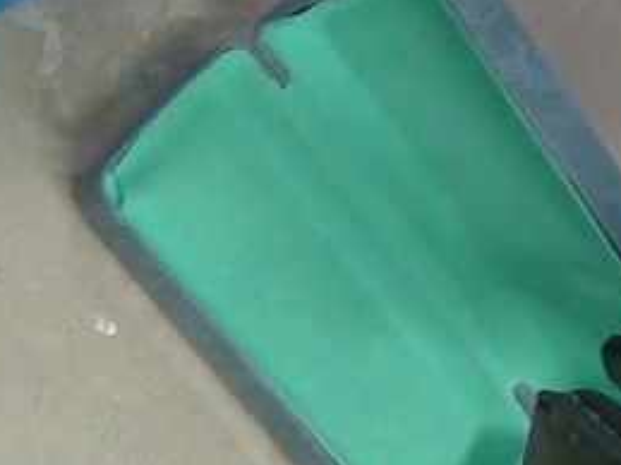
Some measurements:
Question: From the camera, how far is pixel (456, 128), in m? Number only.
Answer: 0.236

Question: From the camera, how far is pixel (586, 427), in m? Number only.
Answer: 0.090

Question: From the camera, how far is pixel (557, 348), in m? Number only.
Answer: 0.279

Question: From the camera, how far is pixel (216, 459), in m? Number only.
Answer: 0.254

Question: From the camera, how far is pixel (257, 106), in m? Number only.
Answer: 0.265

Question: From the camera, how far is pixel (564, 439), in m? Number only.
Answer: 0.093

